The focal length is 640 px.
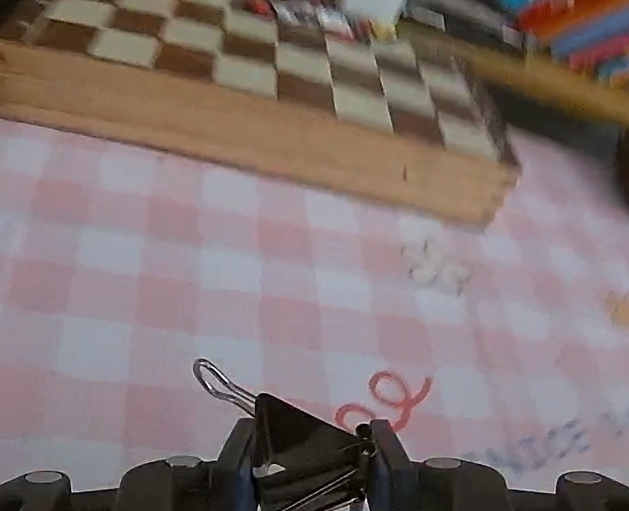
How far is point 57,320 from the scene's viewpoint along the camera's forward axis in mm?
228

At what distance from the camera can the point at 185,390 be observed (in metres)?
0.23

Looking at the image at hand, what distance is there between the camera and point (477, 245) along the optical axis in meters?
0.35

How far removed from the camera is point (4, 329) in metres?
0.22

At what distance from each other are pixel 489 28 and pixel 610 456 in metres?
0.34

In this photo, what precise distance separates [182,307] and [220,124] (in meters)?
0.10

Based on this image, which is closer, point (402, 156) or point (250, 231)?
point (250, 231)

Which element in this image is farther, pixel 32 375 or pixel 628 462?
pixel 628 462

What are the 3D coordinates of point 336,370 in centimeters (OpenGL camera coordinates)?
(0.9, -4.6, -25.7)

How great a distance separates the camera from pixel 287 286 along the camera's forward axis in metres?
0.28

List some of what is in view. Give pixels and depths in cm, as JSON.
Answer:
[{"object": "black binder clip", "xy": [302, 451], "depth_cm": 12.5}, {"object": "pink checked mat", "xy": [127, 296], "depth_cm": 24.8}]

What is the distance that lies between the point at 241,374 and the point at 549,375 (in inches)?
6.12

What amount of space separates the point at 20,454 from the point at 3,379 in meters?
0.03

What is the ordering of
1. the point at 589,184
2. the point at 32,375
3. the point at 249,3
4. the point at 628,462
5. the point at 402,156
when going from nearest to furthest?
the point at 32,375, the point at 628,462, the point at 402,156, the point at 249,3, the point at 589,184

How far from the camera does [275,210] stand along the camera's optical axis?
0.31 metres

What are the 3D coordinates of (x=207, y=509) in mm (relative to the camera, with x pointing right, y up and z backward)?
(-17, -40, -94)

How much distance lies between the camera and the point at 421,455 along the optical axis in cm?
24.0

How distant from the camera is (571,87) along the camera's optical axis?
50.2 centimetres
